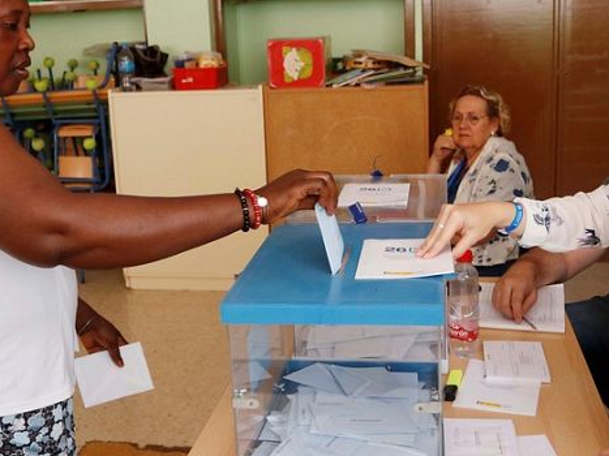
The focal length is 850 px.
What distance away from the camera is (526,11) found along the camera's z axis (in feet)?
14.2

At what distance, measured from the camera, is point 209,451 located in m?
1.39

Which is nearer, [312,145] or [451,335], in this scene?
[451,335]

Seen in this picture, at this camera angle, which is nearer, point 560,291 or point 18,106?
point 560,291

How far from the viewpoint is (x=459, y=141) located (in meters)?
3.35

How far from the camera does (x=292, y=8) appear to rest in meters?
4.81

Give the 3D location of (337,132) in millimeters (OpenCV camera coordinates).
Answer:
(159, -468, 4126)

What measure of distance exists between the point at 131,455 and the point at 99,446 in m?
0.13

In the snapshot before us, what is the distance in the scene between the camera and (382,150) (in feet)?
13.5

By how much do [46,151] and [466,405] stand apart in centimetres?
388

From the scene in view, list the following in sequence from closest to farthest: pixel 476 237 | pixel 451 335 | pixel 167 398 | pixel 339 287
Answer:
1. pixel 339 287
2. pixel 476 237
3. pixel 451 335
4. pixel 167 398

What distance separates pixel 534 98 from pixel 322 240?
3434 millimetres

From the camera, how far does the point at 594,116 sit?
4404mm

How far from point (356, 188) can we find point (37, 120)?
3217mm

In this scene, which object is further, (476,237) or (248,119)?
(248,119)

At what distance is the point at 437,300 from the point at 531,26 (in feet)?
11.8

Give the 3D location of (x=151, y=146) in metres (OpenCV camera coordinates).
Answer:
(-0.77, -0.41, 4.26)

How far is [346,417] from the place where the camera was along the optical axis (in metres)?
1.26

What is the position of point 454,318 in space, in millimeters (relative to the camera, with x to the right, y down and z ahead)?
(317, 191, 1794)

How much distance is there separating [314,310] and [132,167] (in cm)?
337

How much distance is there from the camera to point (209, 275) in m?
4.33

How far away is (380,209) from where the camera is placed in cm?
185

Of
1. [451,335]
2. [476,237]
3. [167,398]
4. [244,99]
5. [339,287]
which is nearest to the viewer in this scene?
[339,287]
